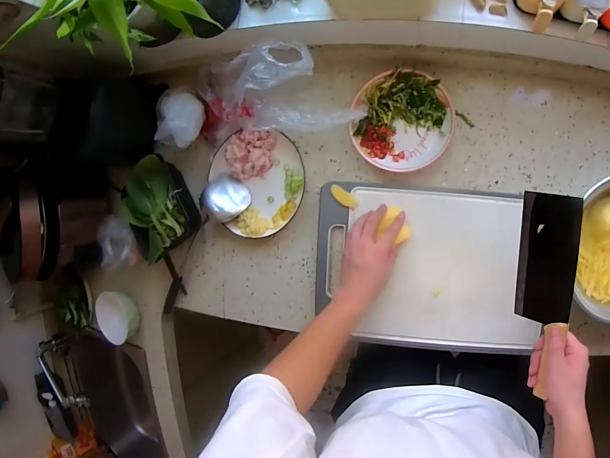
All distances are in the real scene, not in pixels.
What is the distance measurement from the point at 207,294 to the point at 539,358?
0.650 m

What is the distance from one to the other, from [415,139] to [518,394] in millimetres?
497

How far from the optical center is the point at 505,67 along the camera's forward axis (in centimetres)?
52.1

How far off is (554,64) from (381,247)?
1.429ft

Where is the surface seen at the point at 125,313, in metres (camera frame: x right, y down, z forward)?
(-0.450, 0.198, 0.811)

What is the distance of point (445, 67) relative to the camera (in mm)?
571

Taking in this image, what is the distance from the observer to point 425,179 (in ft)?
2.007

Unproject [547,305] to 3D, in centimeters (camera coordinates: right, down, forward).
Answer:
(31.5, 10.5, 40.2)

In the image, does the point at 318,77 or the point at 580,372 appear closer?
the point at 580,372

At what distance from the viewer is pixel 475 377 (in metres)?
0.569

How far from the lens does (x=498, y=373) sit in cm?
57.4

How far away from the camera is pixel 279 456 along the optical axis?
0.302m

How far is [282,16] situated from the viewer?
53.5 cm

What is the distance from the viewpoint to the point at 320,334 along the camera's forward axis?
51.3 centimetres

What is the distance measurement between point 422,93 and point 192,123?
0.432 metres

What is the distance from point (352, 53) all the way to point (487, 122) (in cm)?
27.1

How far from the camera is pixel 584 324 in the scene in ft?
1.727

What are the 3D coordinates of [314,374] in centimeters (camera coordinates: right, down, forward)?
(0.6, 19.2, 46.6)

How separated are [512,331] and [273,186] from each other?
0.521 m
